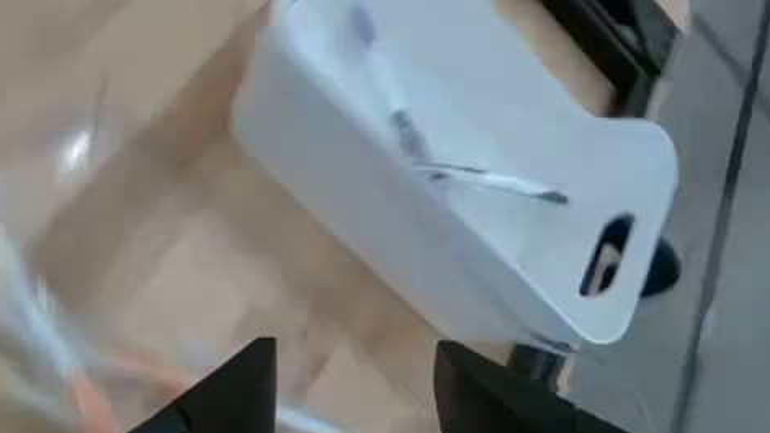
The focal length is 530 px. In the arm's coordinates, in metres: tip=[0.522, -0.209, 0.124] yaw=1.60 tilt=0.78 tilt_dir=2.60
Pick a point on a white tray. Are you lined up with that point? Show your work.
White tray: pixel (523, 134)
Spot straight below the gripper: (188, 388)
Gap right in the image ≈ 0.171 m
Gap up in the image ≈ 0.143 m
Image right, in the arm's axes = (cos(yaw), sin(yaw)) = (cos(1.60), sin(1.60)) = (-0.029, 1.000)
Image up, in the arm's axes = (-sin(yaw), cos(yaw)) = (-1.000, -0.029)
Move = gap right · image right + gap up · image up = 0.171 · (-0.029, 1.000) + 0.143 · (-1.000, -0.029) = (-0.148, 0.167) m
Target = tip + move = (0.522, -0.209) + (-0.148, 0.167) = (0.374, -0.042) m
Distance to move = √((-0.148)² + 0.167²) = 0.223 m
Lined up (within 0.02 m)? 0.223 ≥ 0.02, so no
